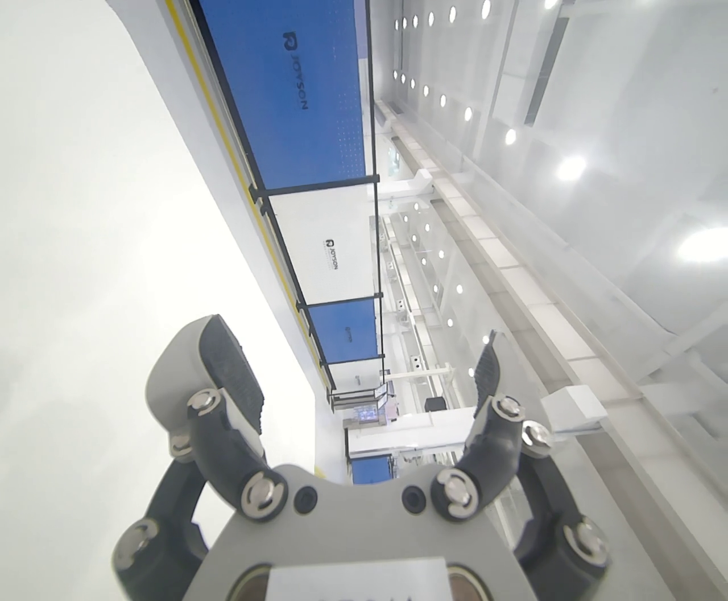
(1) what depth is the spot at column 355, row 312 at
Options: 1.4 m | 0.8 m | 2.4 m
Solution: 2.4 m
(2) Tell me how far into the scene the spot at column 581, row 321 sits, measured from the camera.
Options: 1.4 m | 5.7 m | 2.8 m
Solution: 2.8 m
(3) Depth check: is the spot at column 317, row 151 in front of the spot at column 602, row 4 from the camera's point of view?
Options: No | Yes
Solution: Yes
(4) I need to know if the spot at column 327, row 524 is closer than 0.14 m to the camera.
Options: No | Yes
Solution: Yes
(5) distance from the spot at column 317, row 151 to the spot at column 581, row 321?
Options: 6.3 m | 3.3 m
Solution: 3.3 m
